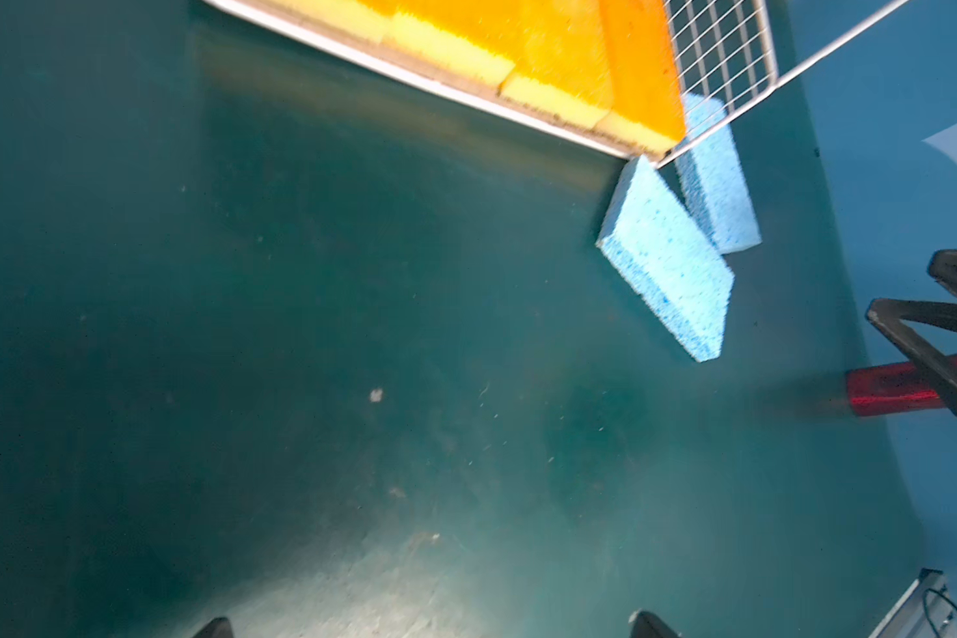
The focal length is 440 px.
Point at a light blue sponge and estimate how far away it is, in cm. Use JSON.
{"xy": [655, 243], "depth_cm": 27.8}
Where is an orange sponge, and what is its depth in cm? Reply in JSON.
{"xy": [646, 118], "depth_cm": 25.6}
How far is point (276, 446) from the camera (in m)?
0.158
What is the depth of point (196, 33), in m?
0.165
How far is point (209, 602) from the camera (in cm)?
14.1
